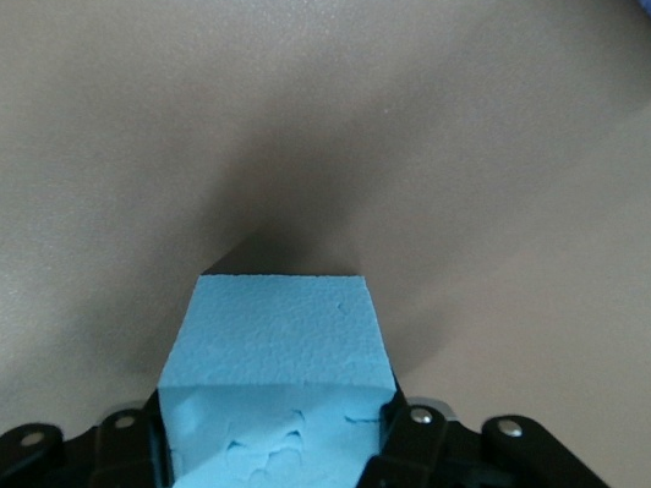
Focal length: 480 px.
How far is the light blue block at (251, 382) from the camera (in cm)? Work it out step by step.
Actual size ~ 5.8 cm
Edges: (159, 382), (394, 382)
Size in the image = 394 - 159 = 235 px
Distance = focal length * actual size / size in the image = 480 * 5.8 / 235 = 11.8 cm
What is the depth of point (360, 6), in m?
0.145
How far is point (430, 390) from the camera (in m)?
0.191
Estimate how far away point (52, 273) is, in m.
0.162
